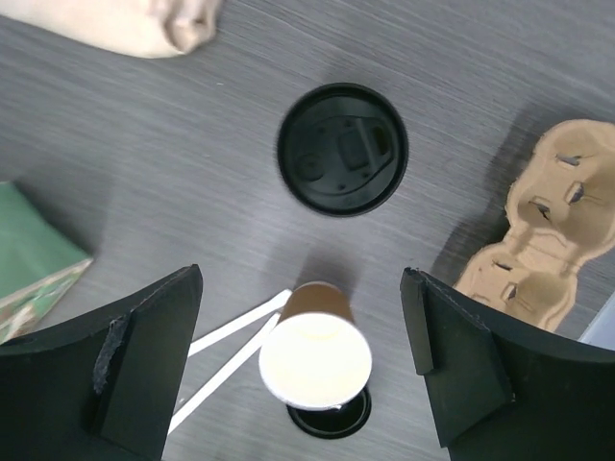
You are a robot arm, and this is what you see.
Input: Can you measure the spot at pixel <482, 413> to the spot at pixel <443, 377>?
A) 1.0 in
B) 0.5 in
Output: A
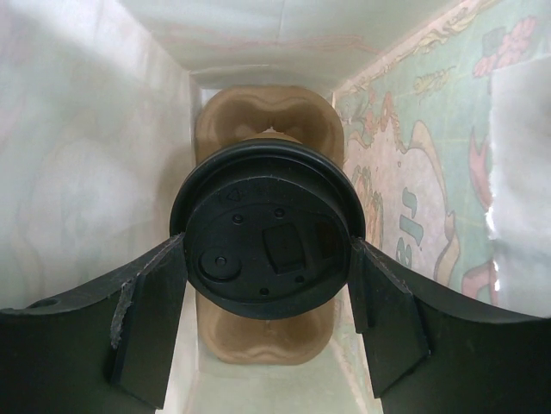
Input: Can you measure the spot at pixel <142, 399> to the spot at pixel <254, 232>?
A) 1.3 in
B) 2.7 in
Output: B
